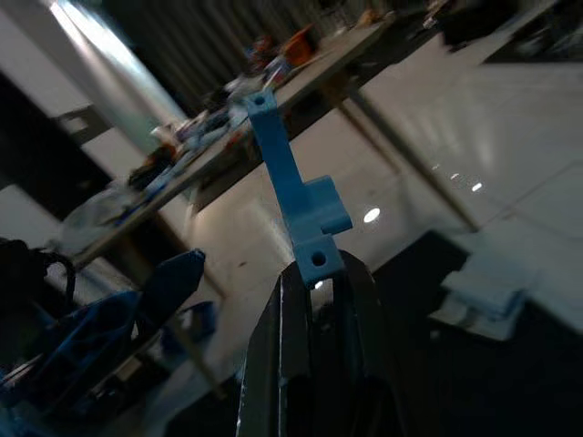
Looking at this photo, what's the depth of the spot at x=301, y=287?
approx. 91mm
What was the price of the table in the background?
The price of the table cannot be determined from the photograph.
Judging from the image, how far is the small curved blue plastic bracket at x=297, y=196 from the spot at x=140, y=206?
approx. 1166mm
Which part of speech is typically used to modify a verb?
An adverb.
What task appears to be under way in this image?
Holding a part with a gripper.
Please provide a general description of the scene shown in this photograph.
The photograph shows a dimly lit, tilted view of an indoor room with a pale, glossy tiled floor. A blue part with holes at its ends is at the tip of dark gripper fingers in the foreground. Behind it stands a long table cluttered with assorted items.
